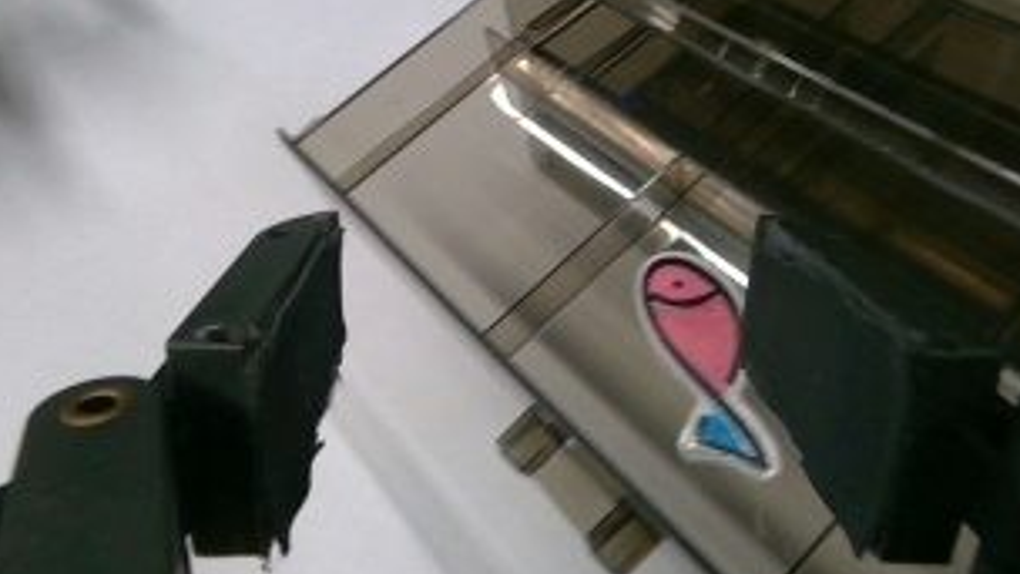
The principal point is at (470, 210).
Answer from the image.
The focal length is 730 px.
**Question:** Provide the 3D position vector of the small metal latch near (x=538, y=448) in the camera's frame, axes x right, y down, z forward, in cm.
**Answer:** (1.3, 4.6, 14.2)

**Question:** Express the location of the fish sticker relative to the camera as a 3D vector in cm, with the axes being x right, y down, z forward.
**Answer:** (4.9, 2.1, 16.2)

